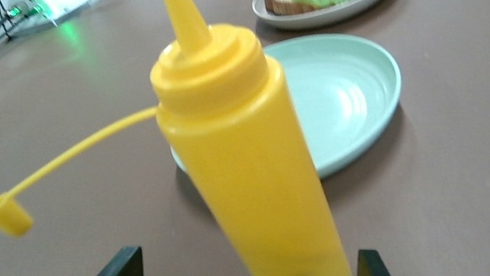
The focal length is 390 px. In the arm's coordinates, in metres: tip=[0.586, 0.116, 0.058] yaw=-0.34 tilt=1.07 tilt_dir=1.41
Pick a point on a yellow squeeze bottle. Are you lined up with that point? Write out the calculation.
Yellow squeeze bottle: at (247, 175)
Going straight down, the gripper lands at: (254, 258)
Offset right in the image ≈ 0.017 m
Offset up in the image ≈ -0.003 m
Image right, in the arm's axes = (cos(yaw), sin(yaw)) = (cos(-0.34), sin(-0.34)) = (0.943, -0.333)
Image up, in the arm's axes = (-sin(yaw), cos(yaw)) = (0.333, 0.943)
Move = offset right × image right + offset up × image up = 0.017 × (0.943, -0.333) + (-0.003) × (0.333, 0.943) = (0.015, -0.008) m
New position = tip + move = (0.586, 0.116) + (0.015, -0.008) = (0.601, 0.108) m
Distance to move = √(0.015² + (-0.008)²) = 0.017 m
Lined up (within 0.02 m)? 0.017 < 0.02, so yes
